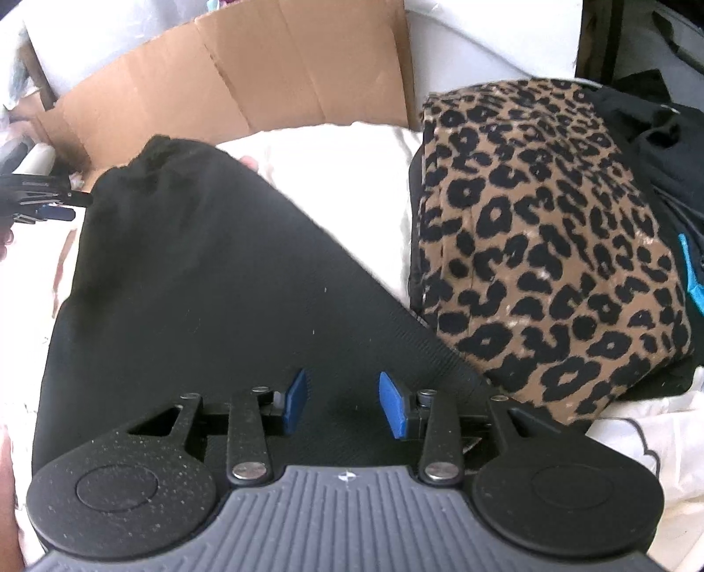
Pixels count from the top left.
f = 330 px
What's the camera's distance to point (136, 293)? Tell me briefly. Point (136, 293) appears at a camera distance of 25.2 centimetres.
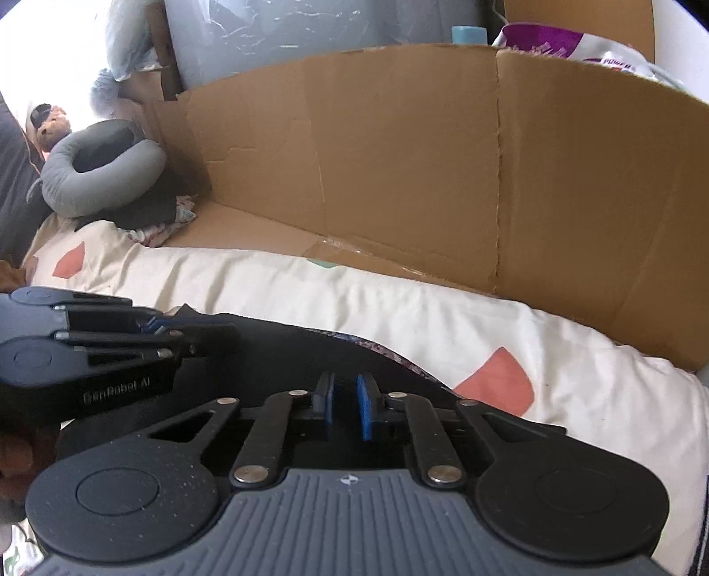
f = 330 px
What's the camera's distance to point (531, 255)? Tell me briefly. Point (531, 255) appears at a camera distance of 22.8 centimetres.
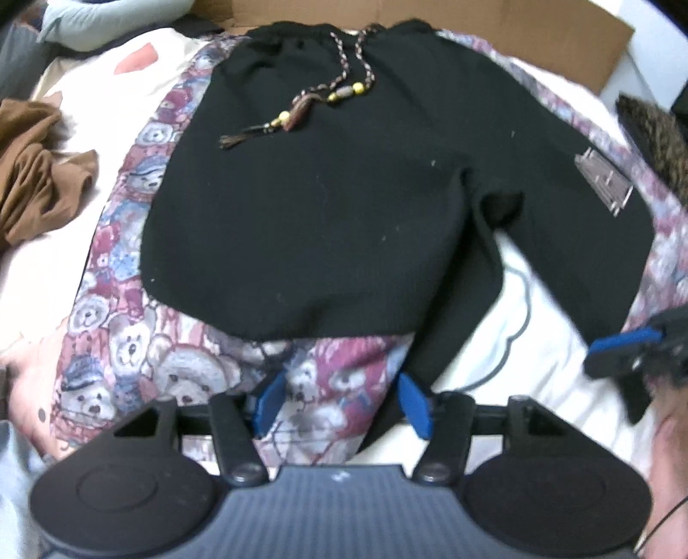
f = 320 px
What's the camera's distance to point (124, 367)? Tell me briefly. Point (124, 367) appears at a camera distance of 14.8 centimetres.
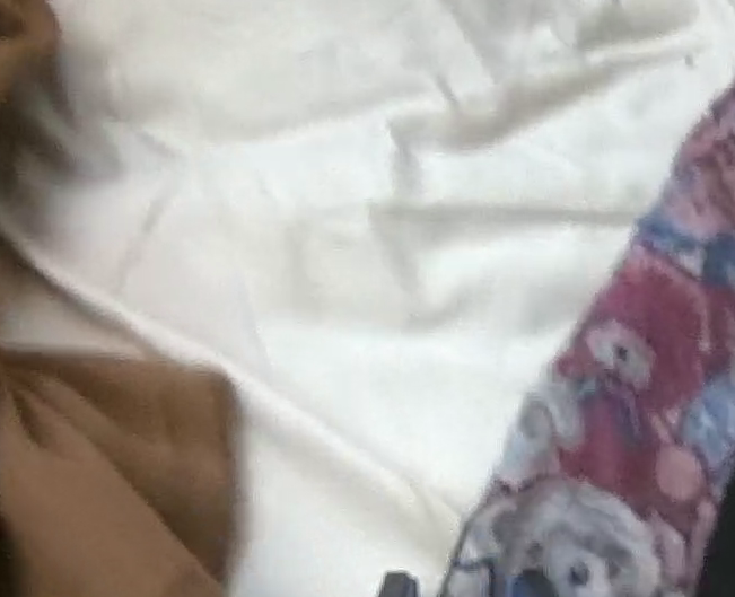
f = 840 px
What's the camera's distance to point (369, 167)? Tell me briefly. Point (369, 167) appears at a camera distance of 21.6 centimetres.
